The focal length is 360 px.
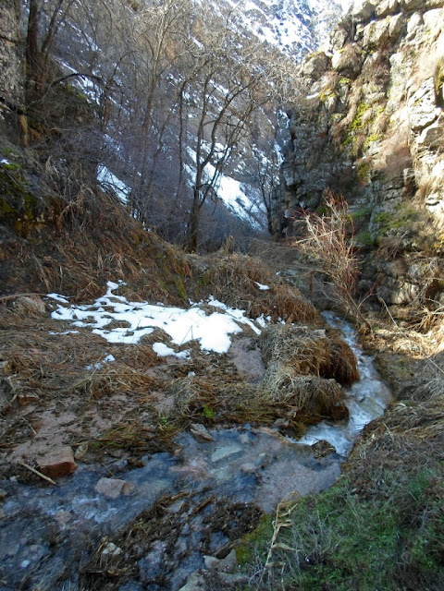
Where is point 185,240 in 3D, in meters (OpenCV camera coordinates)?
(-1.13, -1.70, 11.05)

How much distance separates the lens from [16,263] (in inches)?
185

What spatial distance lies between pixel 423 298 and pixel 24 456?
26.0 feet

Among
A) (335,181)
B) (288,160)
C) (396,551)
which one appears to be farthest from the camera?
(288,160)

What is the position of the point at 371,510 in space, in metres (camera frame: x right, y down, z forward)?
(0.81, 1.17, 1.95)

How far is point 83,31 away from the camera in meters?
9.48

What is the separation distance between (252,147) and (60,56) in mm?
10169

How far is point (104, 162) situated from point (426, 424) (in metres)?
6.11

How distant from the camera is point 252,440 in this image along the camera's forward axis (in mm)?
3160

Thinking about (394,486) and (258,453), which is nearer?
(394,486)

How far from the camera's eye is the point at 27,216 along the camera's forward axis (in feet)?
16.4

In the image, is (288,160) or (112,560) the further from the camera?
(288,160)

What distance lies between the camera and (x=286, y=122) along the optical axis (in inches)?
698

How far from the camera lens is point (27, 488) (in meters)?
2.15

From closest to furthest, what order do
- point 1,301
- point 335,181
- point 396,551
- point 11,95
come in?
1. point 396,551
2. point 1,301
3. point 11,95
4. point 335,181

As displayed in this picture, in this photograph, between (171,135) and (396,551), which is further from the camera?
(171,135)

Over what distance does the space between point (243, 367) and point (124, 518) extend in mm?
2630

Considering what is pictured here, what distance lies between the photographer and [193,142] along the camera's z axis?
671 inches

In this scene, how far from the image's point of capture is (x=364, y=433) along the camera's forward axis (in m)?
3.78

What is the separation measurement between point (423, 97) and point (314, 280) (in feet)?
17.9

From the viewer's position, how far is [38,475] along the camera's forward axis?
2.24 meters

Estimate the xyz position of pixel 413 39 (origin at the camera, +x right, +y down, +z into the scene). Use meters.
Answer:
(5.87, -7.86, 10.95)

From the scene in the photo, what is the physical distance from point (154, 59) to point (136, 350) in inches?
330
